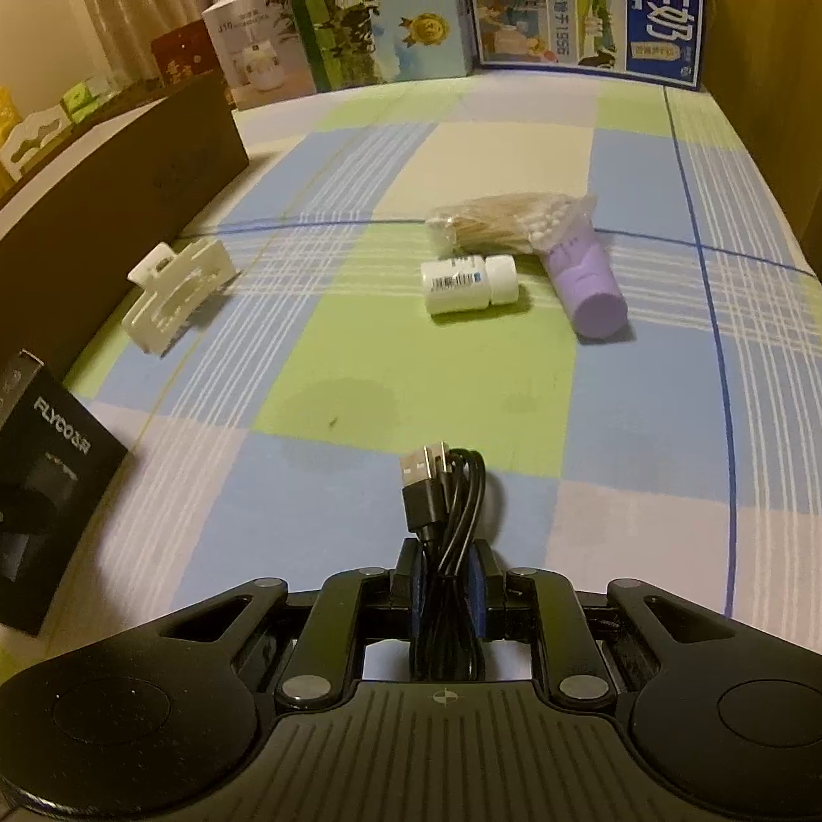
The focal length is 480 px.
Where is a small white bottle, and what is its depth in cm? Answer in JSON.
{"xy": [465, 284], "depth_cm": 22.5}
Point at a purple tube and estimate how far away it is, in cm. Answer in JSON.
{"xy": [577, 263], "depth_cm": 21.5}
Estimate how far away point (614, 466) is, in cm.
18.6
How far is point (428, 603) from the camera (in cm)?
12.8
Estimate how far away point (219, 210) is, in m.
0.357
